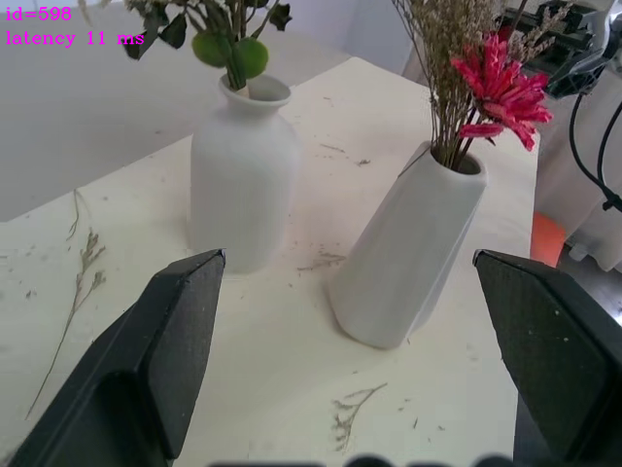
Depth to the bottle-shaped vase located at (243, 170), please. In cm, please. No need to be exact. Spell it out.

twenty-four centimetres

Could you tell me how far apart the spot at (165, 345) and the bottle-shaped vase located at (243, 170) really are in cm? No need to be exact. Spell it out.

nineteen centimetres

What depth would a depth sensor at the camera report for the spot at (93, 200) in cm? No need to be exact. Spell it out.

thirty-two centimetres

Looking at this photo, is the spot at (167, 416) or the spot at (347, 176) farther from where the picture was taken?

the spot at (347, 176)

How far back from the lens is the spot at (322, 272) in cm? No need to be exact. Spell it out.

thirty-two centimetres

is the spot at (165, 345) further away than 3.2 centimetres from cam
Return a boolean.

true

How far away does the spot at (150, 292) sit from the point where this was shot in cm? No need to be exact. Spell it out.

seven centimetres

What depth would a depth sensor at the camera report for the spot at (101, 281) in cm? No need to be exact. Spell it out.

twenty-seven centimetres

